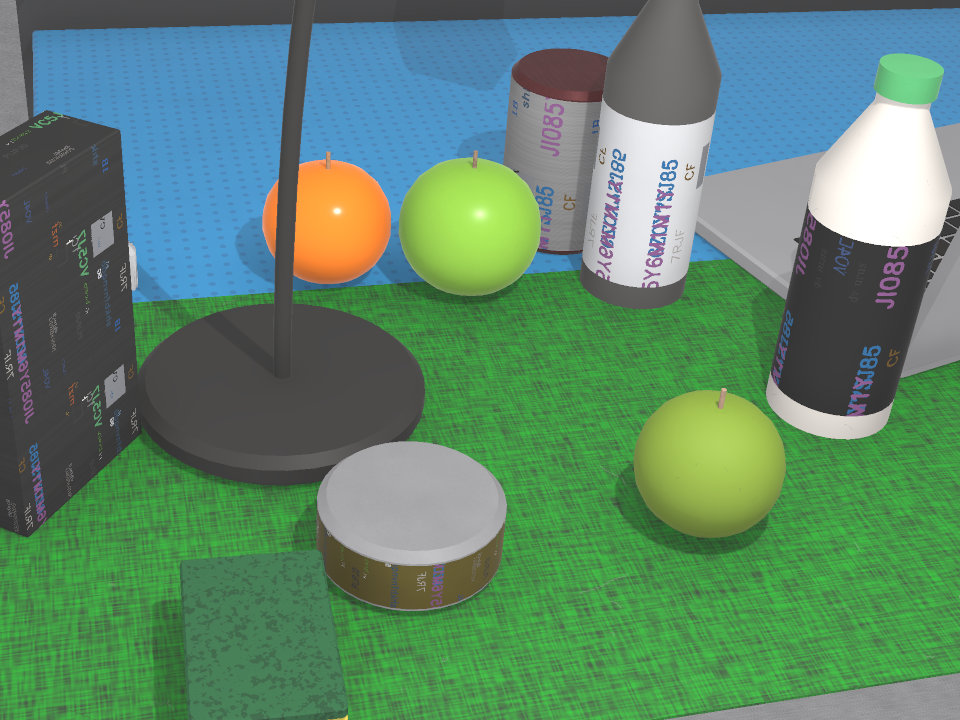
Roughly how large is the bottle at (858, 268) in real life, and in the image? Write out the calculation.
Real size ≈ 20.1 cm
Edges: (813, 433), (918, 56)
Size in pixels = sqrt((918 - 813)^2 + (433 - 56)^2) = 391 px
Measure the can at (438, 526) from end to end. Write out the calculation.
Real size ≈ 8.2 cm
Edges: (317, 523), (504, 528)
Size in pixels = sqrt((504 - 317)^2 + (528 - 523)^2) = 187 px
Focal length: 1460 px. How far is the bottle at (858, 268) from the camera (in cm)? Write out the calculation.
Depth = focal length * real size / size in pixels = 1460 * 20.1 / 391 = 75.1 cm
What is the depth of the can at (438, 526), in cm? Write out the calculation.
Depth = focal length * real size / size in pixels = 1460 * 8.2 / 187 = 64.0 cm
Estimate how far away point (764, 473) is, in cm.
66.1
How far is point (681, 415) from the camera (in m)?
0.670
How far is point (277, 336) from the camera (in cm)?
73.3
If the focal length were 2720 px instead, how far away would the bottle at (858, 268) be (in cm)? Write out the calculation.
Depth = focal length * real size / size in pixels = 2720 * 20.1 / 391 = 139.8 cm
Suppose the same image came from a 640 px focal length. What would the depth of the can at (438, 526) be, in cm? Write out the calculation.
Depth = focal length * real size / size in pixels = 640 * 8.2 / 187 = 28.1 cm
